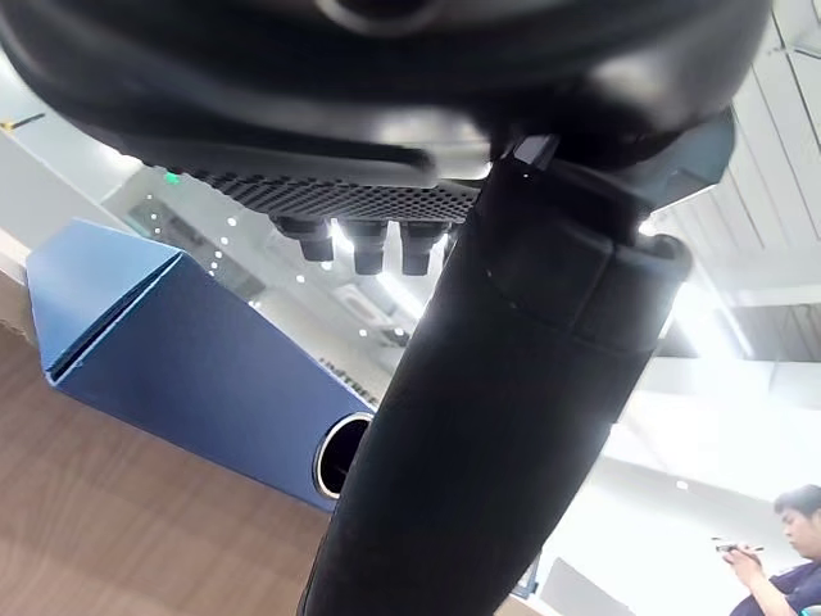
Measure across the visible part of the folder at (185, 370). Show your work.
Real size ≈ 6.4 cm
Endpoints: (156, 435), (224, 286)
Size in pixels = √((224 − 156)² + (435 − 286)²) = 164 px
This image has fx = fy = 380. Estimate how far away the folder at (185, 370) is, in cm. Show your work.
Distance from the camera = focal length × real size ÷ size in pixels = 380 × 6.4 ÷ 164 = 14.8 cm
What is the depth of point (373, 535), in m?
0.06
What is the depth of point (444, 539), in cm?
6.1
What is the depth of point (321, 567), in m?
0.07
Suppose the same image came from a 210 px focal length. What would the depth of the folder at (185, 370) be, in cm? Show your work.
Distance from the camera = focal length × real size ÷ size in pixels = 210 × 6.4 ÷ 164 = 8.2 cm
